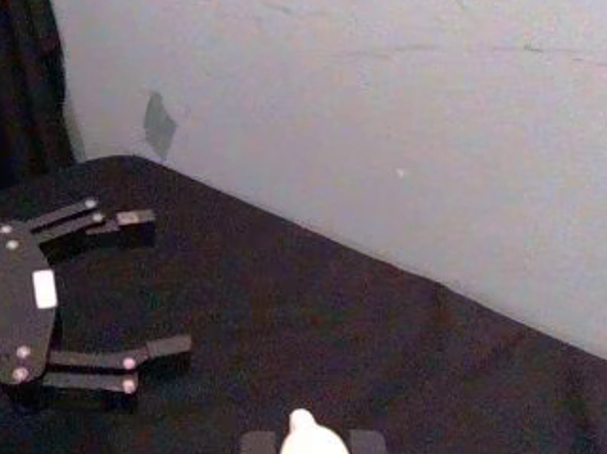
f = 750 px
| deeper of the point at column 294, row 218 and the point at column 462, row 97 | The point at column 294, row 218 |
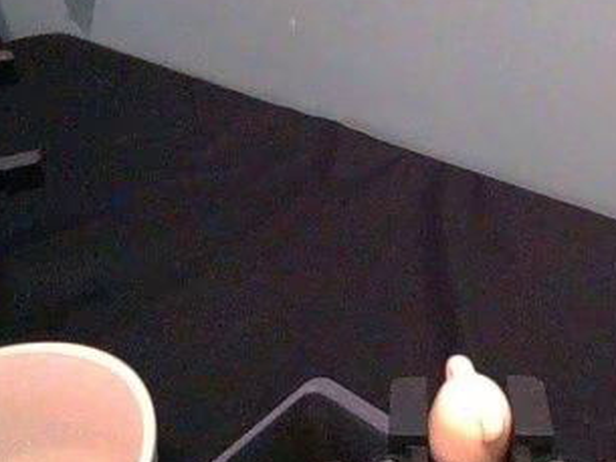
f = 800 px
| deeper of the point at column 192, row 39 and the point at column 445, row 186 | The point at column 192, row 39 |
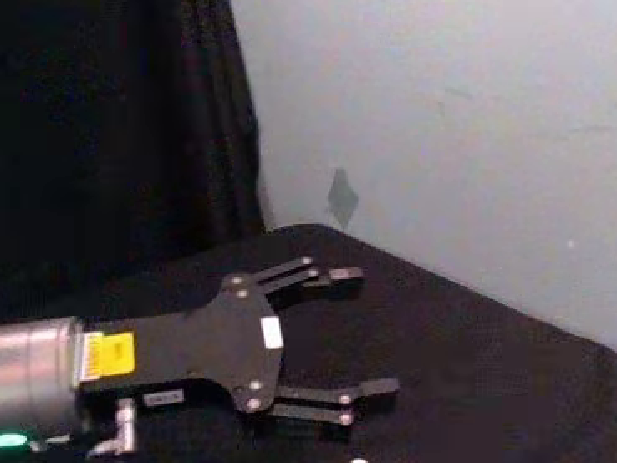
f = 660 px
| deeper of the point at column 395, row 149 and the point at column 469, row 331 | The point at column 395, row 149 |
